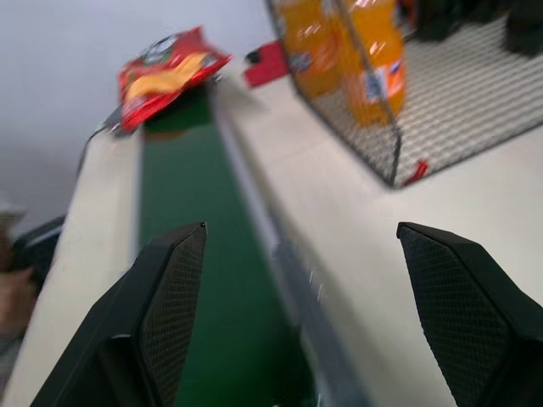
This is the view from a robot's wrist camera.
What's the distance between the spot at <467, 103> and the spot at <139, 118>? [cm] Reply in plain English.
From the spot at <467, 103> to the spot at <139, 118> it is 36.4 centimetres.
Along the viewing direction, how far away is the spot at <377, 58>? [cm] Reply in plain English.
Looking through the camera, the spot at <377, 58> is about 30.4 centimetres away.
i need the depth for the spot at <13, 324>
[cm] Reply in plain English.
The camera is separated from the spot at <13, 324> by 50.3 centimetres.
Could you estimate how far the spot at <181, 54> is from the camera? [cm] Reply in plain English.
The camera's distance to the spot at <181, 54> comes out to 45.1 centimetres.
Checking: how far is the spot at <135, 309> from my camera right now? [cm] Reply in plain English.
The spot at <135, 309> is at a depth of 6.1 centimetres.
